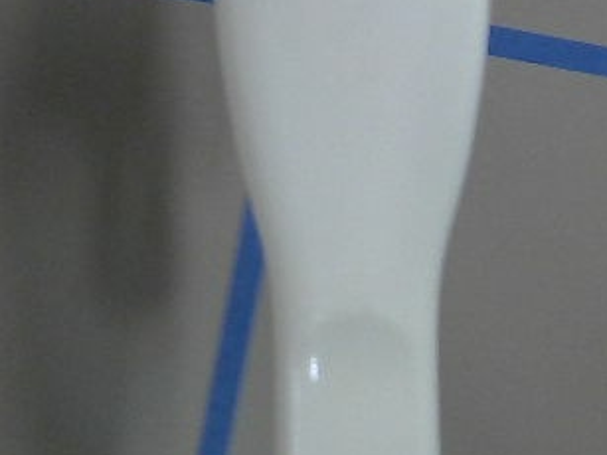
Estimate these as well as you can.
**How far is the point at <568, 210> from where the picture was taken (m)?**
around 0.317 m

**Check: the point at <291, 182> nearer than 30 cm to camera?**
yes

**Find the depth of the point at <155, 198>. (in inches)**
around 11.4 in

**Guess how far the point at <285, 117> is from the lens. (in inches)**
around 5.0 in

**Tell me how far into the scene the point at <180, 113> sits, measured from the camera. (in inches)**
around 11.3 in

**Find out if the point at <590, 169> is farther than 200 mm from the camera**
yes

